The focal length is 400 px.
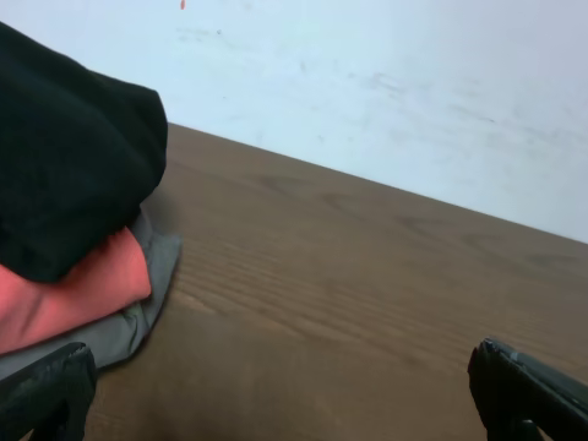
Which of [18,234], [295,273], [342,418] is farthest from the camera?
[295,273]

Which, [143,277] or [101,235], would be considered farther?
[143,277]

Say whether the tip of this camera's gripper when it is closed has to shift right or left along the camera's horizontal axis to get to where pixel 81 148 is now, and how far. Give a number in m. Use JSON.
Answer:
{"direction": "left", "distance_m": 0.094}

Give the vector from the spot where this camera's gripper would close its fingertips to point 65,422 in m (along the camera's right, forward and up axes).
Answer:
(-0.046, -0.012, -0.009)

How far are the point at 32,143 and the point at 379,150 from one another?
0.497 m

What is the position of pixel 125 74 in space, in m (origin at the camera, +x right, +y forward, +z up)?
(-0.244, 0.568, 0.212)

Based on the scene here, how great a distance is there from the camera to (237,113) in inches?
22.95

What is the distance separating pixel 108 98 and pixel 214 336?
7.28 inches

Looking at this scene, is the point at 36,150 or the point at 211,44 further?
the point at 211,44

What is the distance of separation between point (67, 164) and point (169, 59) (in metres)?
0.435

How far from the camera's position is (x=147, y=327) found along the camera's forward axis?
27.4 cm

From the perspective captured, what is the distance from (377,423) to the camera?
11.00 inches

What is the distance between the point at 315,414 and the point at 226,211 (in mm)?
244

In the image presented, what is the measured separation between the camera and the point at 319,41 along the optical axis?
0.524 meters

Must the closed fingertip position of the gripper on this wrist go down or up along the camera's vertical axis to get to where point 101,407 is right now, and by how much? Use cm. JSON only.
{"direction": "down", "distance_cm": 7.8}

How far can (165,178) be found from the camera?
1.536 feet

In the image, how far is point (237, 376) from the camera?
27.8 cm

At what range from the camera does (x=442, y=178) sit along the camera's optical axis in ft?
1.998

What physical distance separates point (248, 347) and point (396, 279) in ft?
0.633

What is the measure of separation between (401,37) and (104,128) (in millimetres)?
440

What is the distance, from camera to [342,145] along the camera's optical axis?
1.953ft

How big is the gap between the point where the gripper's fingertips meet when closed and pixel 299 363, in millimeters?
221

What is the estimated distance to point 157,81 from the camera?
0.569 metres

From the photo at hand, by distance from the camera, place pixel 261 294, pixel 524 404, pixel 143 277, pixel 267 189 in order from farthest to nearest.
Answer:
pixel 267 189 → pixel 261 294 → pixel 143 277 → pixel 524 404

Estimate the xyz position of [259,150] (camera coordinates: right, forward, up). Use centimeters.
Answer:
(-5.4, 60.9, 10.8)

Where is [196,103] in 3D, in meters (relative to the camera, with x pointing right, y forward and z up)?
(-0.143, 0.580, 0.172)
